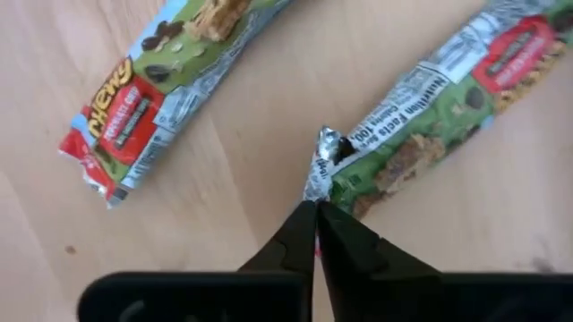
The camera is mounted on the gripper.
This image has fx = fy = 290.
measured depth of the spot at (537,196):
12.4 cm.
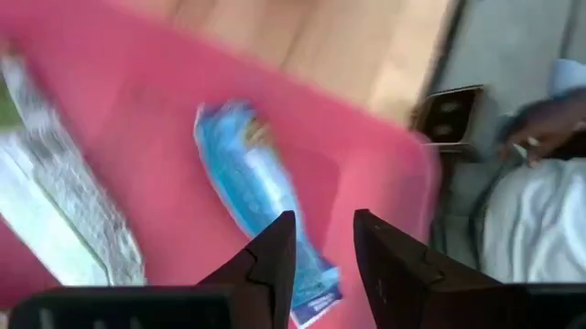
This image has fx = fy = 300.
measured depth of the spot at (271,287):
6.0 cm.
